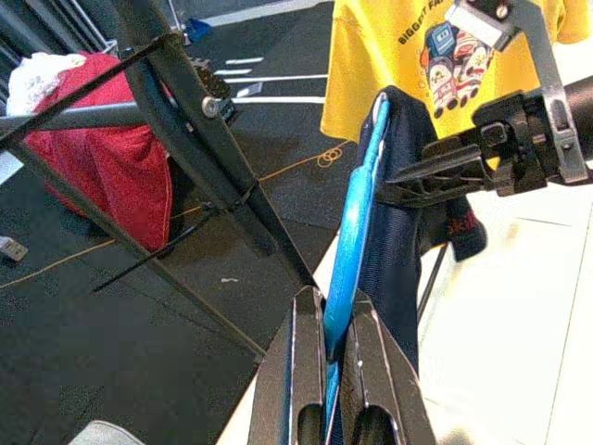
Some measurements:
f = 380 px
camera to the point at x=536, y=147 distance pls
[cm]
20.8 centimetres

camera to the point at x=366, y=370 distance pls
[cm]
7.2 centimetres

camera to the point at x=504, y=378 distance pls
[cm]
83.1 centimetres

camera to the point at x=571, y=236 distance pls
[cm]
97.3 centimetres

